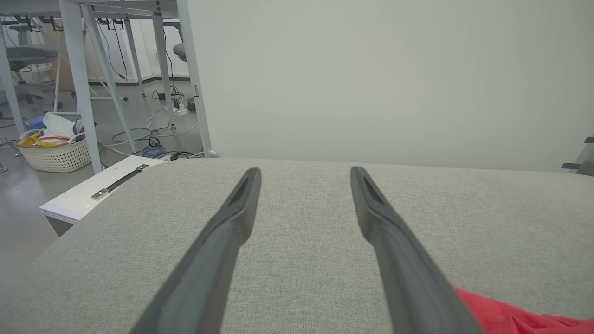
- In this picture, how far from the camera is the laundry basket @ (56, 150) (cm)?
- Maybe 100.1 cm.
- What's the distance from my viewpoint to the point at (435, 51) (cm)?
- It's roughly 55.2 cm from the lens.
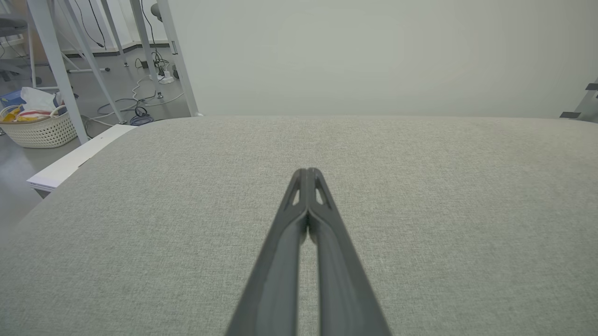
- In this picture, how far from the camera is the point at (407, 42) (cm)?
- Maybe 56.8 cm.
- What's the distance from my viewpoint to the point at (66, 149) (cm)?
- It's roughly 102.3 cm from the lens.
